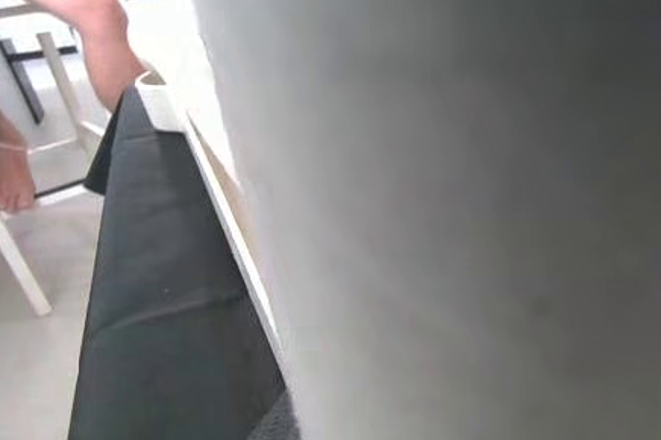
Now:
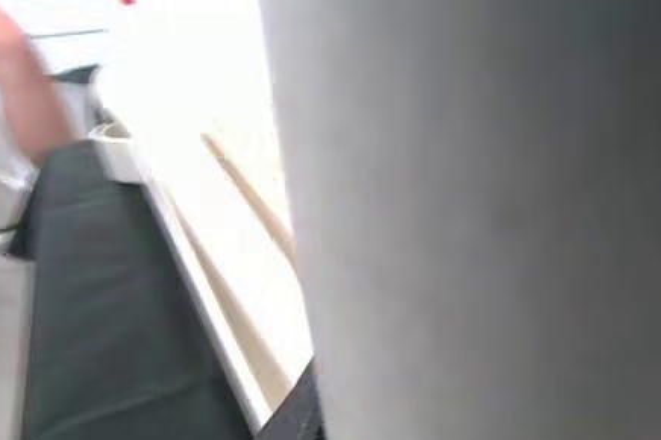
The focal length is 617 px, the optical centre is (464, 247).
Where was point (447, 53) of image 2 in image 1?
out of view
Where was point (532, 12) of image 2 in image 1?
out of view
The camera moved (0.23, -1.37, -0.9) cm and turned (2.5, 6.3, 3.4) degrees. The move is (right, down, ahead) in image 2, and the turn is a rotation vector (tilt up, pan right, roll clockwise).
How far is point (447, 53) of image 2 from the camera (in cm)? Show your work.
Same point in image 1: out of view, so can't triangulate
Depth by eye ≈ 4.2 cm
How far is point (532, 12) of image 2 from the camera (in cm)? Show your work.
Same point in image 1: out of view, so can't triangulate
Depth by eye ≈ 4.0 cm
